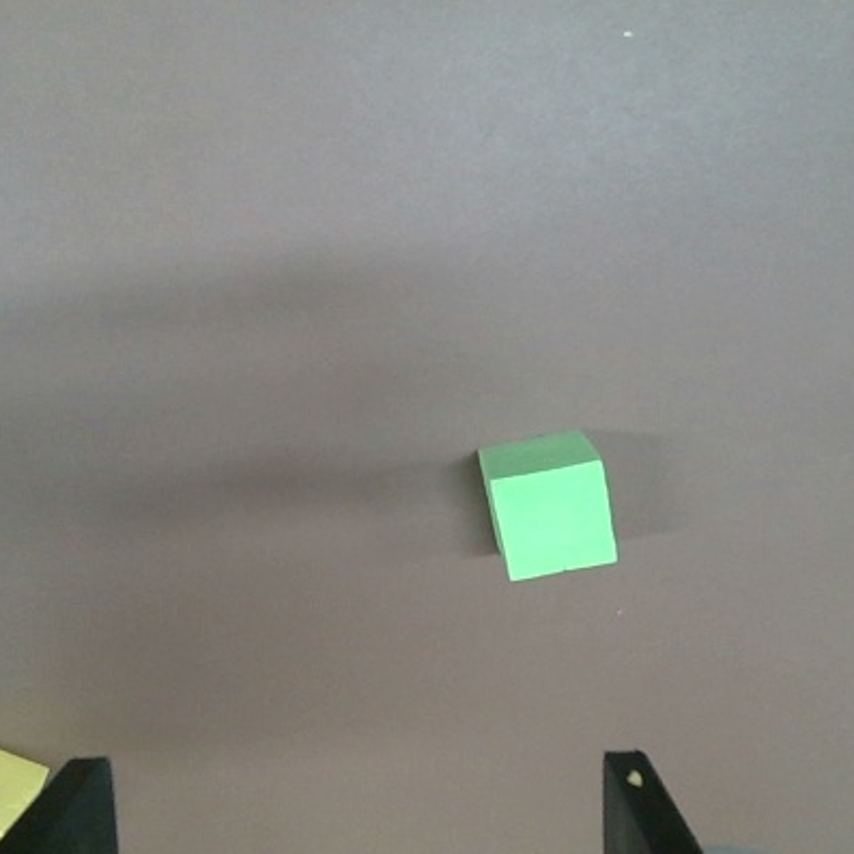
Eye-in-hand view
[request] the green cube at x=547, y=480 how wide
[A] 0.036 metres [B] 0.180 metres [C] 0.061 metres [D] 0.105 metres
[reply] C
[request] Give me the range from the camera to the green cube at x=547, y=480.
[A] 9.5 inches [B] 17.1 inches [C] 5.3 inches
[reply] B
